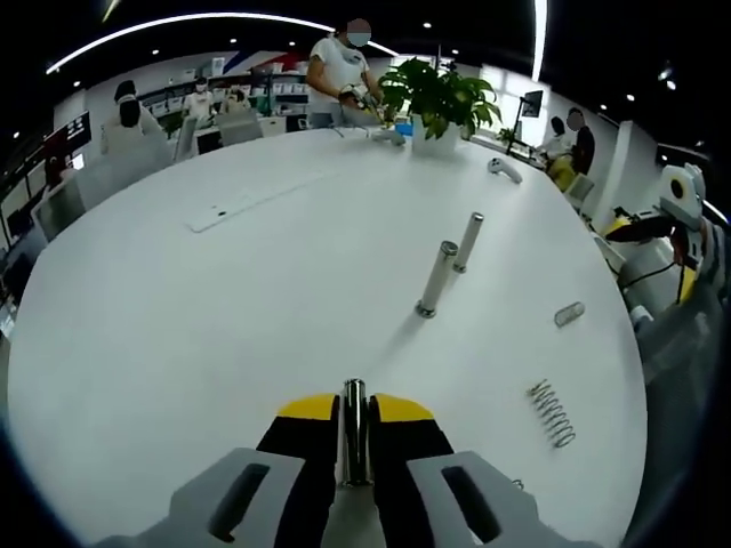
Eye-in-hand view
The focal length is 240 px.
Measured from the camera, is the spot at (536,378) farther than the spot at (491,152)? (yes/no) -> No.
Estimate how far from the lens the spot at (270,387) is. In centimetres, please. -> ~12.5 centimetres.
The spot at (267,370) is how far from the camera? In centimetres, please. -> ~13.3 centimetres.
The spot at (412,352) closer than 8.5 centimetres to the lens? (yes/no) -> No.
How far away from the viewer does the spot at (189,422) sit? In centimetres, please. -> ~9.7 centimetres.
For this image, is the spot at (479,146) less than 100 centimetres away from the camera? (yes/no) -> No.
